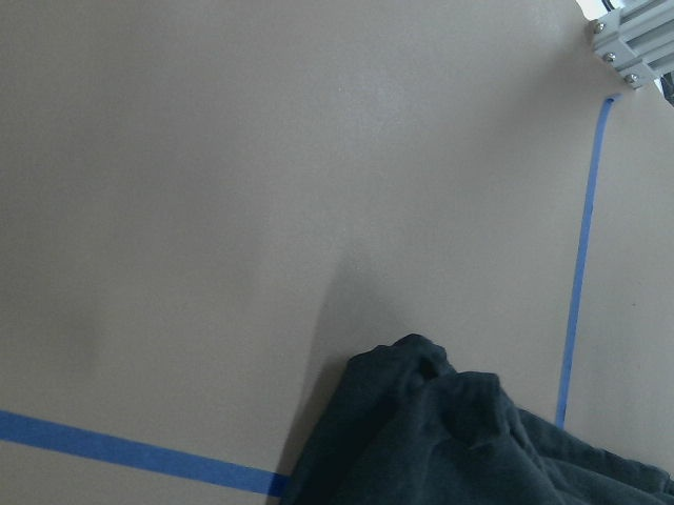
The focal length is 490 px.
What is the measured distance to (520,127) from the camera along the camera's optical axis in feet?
1.161

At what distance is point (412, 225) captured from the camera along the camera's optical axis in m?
0.293

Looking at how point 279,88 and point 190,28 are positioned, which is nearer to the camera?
point 190,28

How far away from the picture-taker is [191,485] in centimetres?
21.3

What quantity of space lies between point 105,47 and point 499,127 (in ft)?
0.821

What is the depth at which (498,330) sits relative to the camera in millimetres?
318

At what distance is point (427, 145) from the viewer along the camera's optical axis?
1.009 feet

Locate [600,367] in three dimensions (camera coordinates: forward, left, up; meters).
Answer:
(0.366, -0.197, -0.084)

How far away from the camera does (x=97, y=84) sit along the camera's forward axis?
0.215 metres

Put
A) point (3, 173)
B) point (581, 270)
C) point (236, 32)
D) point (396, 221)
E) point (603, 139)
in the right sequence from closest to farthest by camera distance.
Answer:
point (3, 173) < point (236, 32) < point (396, 221) < point (581, 270) < point (603, 139)

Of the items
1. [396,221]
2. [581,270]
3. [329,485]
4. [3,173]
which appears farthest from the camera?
[581,270]

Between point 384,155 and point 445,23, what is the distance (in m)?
0.113

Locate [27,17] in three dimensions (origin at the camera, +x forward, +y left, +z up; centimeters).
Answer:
(20.4, 13.0, 10.0)

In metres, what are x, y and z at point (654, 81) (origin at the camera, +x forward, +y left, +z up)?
(0.454, -0.296, 0.162)

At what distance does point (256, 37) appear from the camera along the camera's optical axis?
0.257m

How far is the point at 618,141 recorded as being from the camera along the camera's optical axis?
1.363 ft

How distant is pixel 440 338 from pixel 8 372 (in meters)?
0.216

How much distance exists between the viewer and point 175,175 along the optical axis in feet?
0.745

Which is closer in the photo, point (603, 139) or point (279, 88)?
point (279, 88)

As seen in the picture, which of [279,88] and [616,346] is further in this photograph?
[616,346]

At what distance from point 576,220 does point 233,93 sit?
27.2 cm

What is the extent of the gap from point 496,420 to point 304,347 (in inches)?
4.17

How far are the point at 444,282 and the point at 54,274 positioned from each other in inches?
8.18
